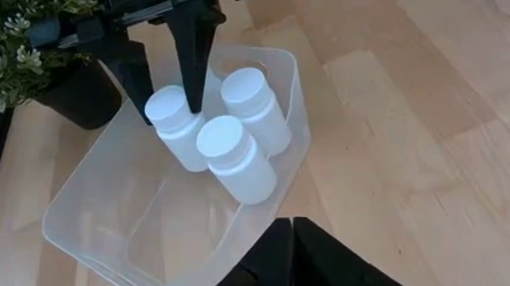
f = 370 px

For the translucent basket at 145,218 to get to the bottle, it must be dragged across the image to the right.
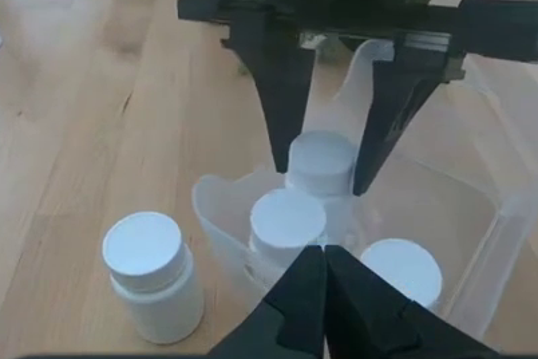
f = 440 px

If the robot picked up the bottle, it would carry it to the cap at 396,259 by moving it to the right in the frame.
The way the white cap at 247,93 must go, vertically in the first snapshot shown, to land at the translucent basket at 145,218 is down.
